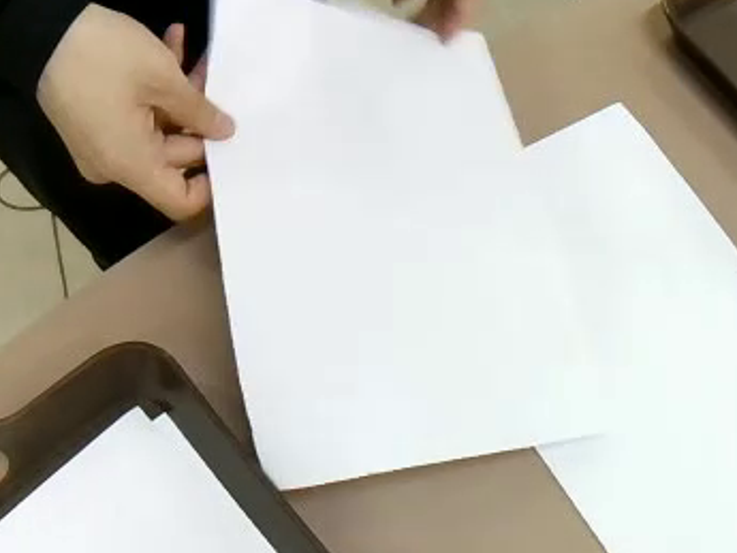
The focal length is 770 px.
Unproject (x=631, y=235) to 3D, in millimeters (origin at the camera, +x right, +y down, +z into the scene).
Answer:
(170, -29, 483)

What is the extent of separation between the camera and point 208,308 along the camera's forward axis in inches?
16.75

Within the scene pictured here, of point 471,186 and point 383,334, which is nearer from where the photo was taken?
point 383,334

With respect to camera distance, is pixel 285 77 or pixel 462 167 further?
pixel 462 167

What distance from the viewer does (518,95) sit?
1.697 ft

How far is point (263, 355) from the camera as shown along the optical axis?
0.383m

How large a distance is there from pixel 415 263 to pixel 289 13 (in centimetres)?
17.2

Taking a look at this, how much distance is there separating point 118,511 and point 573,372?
0.267 meters

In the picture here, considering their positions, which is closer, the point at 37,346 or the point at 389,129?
the point at 37,346

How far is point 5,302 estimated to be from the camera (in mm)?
1321

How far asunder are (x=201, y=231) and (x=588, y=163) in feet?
0.836

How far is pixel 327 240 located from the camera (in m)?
0.420

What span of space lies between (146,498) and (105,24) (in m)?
0.239

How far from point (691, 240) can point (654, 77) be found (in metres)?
0.139

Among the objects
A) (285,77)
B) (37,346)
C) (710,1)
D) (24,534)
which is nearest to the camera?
(24,534)

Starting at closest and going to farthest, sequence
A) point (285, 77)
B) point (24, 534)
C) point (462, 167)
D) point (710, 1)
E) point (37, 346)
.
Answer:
point (24, 534)
point (37, 346)
point (285, 77)
point (462, 167)
point (710, 1)

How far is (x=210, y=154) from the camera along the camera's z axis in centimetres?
40.4

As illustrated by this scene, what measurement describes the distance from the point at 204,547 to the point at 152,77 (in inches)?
9.26

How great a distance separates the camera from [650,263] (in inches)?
18.80

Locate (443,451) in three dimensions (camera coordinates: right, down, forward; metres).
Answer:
(0.039, 0.092, 0.400)

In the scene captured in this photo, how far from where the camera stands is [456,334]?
42.9cm

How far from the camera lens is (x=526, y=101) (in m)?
0.516

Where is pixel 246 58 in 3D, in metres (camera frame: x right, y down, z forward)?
(-0.071, -0.126, 0.432)
